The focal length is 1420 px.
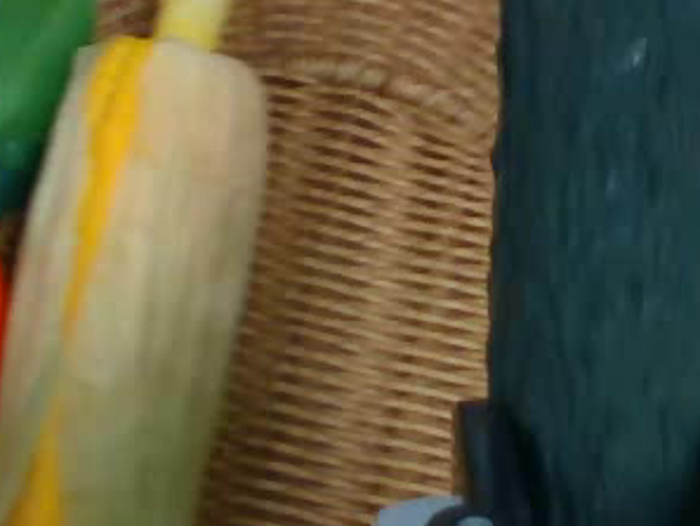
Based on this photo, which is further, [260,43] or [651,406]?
[260,43]

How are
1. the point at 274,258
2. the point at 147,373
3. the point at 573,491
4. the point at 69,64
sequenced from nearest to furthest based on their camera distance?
1. the point at 573,491
2. the point at 147,373
3. the point at 69,64
4. the point at 274,258

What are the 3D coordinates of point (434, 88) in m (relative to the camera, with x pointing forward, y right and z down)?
(0.401, 0.024, -0.049)

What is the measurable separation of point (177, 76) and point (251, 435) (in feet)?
0.305

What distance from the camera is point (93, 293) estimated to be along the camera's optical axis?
1.058 feet

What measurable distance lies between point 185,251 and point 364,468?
0.254 feet

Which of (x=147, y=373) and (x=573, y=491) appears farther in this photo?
(x=147, y=373)

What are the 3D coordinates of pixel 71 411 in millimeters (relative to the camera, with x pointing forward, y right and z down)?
(316, -61, 33)

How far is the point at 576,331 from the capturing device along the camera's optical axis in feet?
0.575

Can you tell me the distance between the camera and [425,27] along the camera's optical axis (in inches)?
15.71

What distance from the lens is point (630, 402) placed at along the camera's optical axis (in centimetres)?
17.3

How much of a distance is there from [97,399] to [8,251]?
0.227ft

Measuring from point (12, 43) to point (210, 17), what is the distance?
0.165 ft

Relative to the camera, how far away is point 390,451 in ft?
1.202

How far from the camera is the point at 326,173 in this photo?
15.48 inches

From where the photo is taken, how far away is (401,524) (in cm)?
16.2

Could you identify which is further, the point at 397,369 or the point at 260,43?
the point at 260,43

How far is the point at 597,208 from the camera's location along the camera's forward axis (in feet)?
0.578

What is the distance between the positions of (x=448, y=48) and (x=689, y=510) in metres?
0.243

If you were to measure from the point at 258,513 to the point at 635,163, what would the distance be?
0.206m

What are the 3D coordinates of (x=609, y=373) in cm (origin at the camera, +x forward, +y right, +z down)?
(17.4, 3.2, 1.4)

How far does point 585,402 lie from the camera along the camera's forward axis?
0.570 feet

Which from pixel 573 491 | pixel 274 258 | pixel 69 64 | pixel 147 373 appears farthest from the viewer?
pixel 274 258
